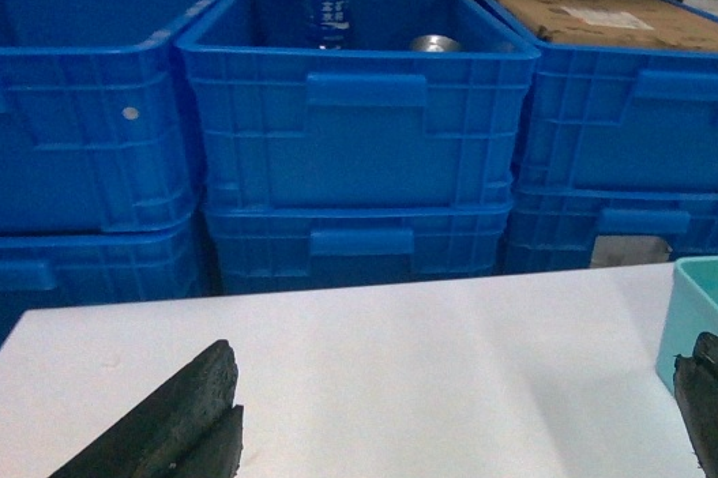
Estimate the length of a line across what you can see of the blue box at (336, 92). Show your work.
True size ≈ 29.4 cm
Opposite edges: (196, 95), (527, 88)
Size in pixels = √((527 − 196)² + (95 − 88)²) = 331 px
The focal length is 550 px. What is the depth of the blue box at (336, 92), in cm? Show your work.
Depth = focal length × true size / size in pixels = 550 × 29.4 / 331 = 48.9 cm
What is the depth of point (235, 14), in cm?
65.3
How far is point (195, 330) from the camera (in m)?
0.466
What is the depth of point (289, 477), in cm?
35.3
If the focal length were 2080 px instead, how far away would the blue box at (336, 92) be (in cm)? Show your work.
Depth = focal length × true size / size in pixels = 2080 × 29.4 / 331 = 184.7 cm
